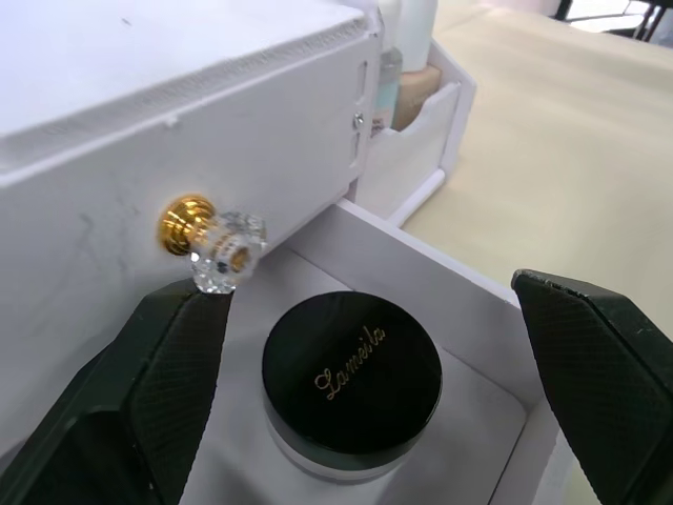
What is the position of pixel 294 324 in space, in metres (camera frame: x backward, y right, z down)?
(-0.116, -0.012, 0.021)

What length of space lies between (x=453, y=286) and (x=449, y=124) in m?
0.13

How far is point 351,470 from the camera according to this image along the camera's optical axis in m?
0.10

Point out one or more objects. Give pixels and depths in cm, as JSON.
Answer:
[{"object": "black compact", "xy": [351, 381], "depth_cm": 10.3}]

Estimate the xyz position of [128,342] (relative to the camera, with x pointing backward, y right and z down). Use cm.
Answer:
(-6.5, -3.3, 1.5)

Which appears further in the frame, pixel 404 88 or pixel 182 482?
pixel 404 88

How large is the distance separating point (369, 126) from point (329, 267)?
2.45 inches

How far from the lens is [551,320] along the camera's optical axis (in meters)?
0.08

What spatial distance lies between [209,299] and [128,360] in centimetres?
2.3

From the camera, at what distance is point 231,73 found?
87mm

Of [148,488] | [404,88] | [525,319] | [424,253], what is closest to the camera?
[148,488]

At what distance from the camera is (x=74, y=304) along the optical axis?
73 millimetres

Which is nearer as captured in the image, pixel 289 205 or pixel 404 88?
pixel 289 205

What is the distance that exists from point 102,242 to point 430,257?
0.317 feet

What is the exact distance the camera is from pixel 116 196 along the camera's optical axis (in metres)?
0.07

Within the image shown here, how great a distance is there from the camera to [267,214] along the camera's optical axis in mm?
106

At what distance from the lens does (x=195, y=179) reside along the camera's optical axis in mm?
82

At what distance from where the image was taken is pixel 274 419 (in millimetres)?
102
